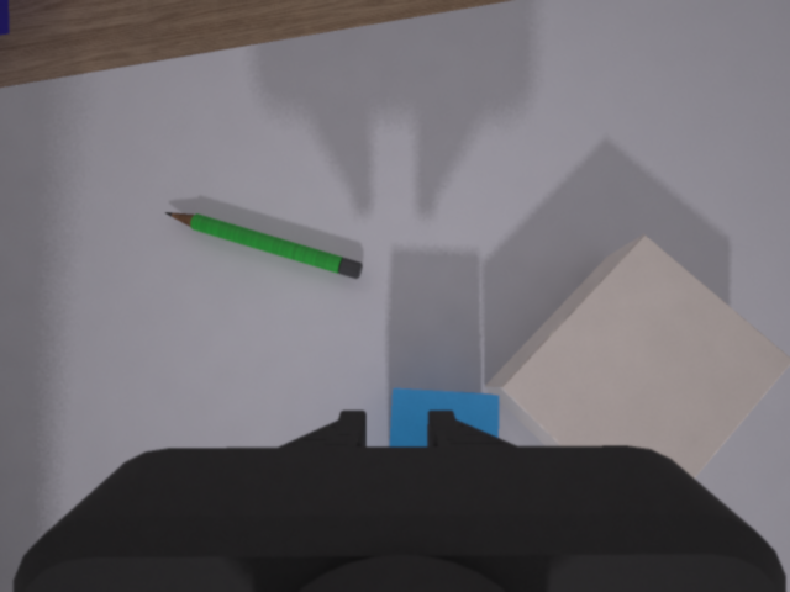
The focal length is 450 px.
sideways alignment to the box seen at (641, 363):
Right 101 mm
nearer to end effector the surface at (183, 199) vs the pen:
The pen
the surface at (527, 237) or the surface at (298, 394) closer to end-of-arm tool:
The surface at (298, 394)
